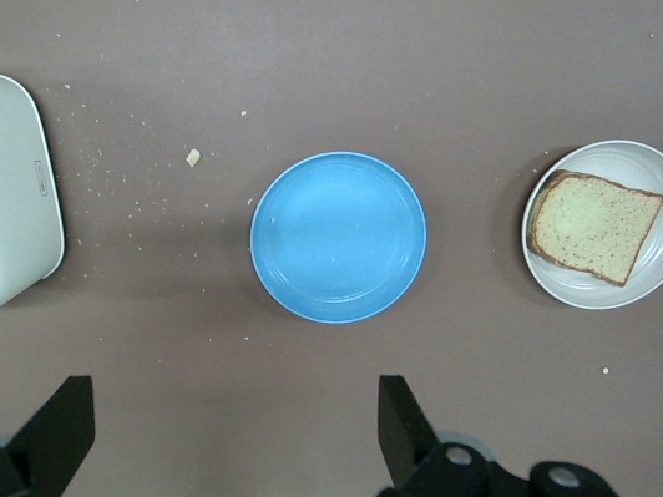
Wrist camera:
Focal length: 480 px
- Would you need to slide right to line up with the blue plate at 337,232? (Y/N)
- Y.
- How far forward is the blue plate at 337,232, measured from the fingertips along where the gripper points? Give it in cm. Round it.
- 40 cm.
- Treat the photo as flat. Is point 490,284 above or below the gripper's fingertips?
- Above.
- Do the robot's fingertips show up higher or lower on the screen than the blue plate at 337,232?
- Lower.
